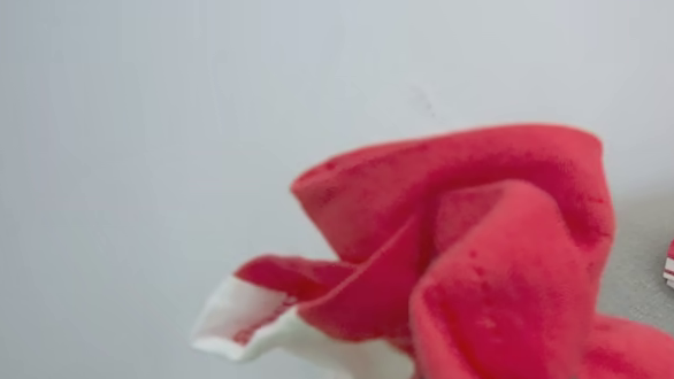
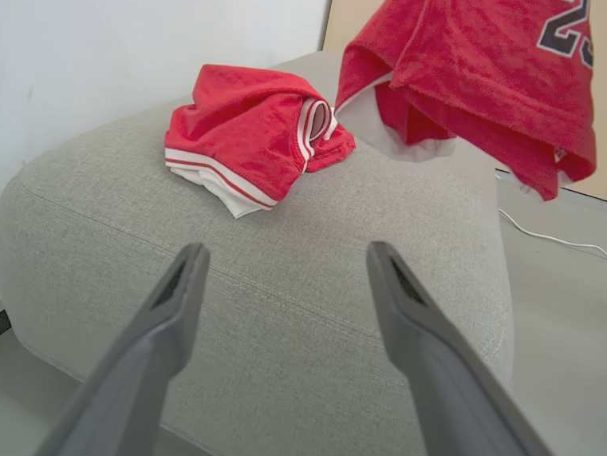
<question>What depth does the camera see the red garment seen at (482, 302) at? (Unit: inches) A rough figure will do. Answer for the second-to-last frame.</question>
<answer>About 3 in.</answer>
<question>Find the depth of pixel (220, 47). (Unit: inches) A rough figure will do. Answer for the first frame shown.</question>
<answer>About 20 in.</answer>
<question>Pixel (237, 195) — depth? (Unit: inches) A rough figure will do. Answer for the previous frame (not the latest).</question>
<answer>About 22 in.</answer>
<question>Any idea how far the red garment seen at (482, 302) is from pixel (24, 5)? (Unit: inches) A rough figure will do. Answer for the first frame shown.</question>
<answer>About 17 in.</answer>
